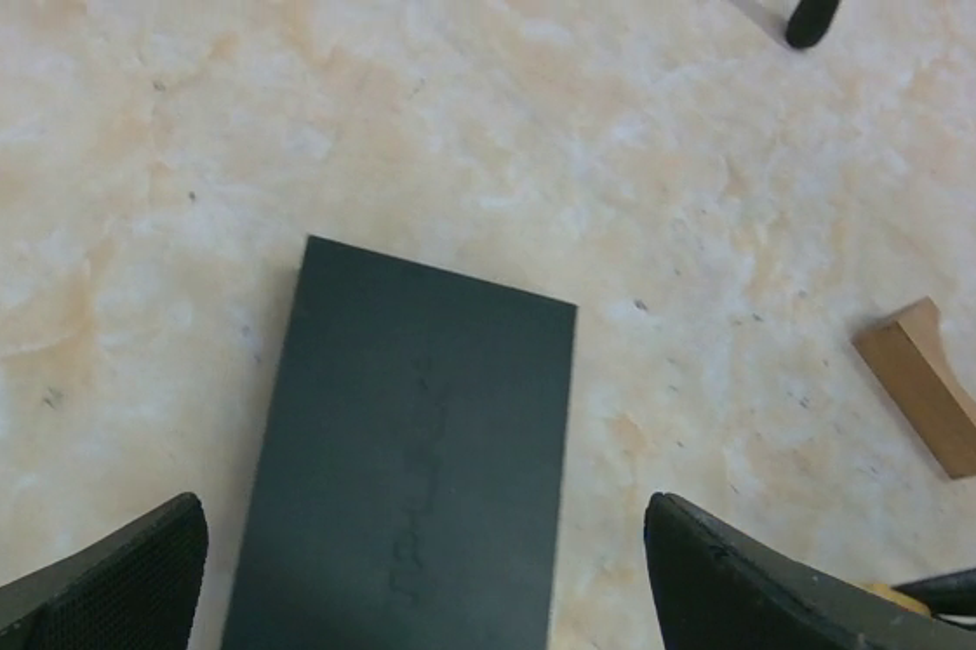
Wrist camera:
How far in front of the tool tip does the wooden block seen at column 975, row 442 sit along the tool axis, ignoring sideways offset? 11.2 cm
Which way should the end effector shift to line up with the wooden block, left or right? right
